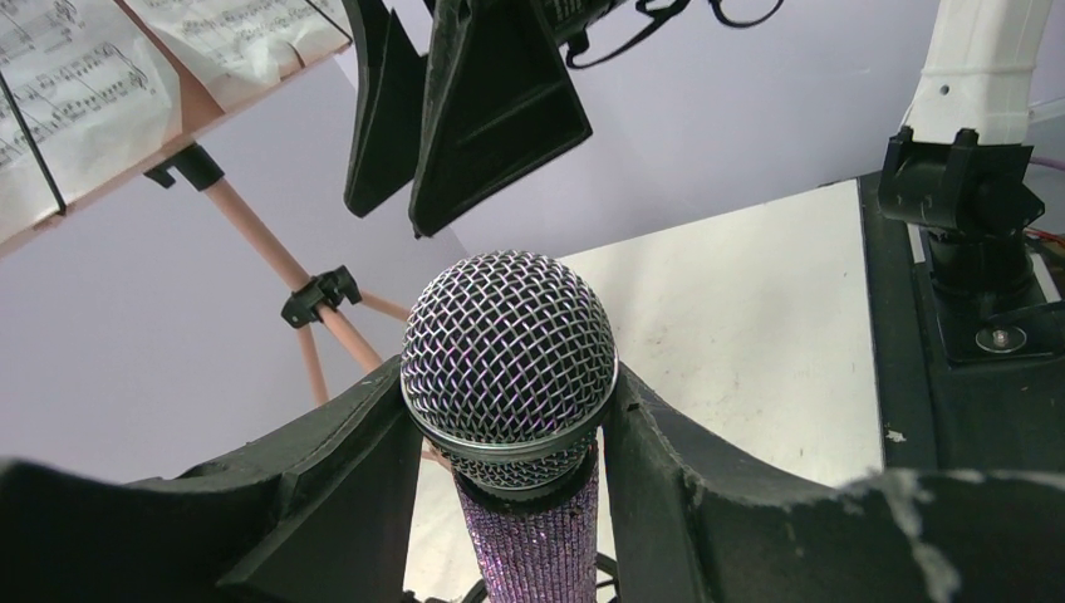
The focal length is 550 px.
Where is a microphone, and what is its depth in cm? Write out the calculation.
Pixel: (508, 358)
Endpoints: (420, 427), (597, 427)
Size in pixels = 597 - 420 = 177 px
Physical size ~ 3.6 cm
Distance from the camera = focal length * physical size / size in pixels = 550 * 3.6 / 177 = 11.2 cm
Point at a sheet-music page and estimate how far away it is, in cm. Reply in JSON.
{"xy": [241, 43], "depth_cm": 40.0}
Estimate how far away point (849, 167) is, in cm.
73.9
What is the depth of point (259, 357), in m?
0.752
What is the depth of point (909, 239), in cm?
56.7
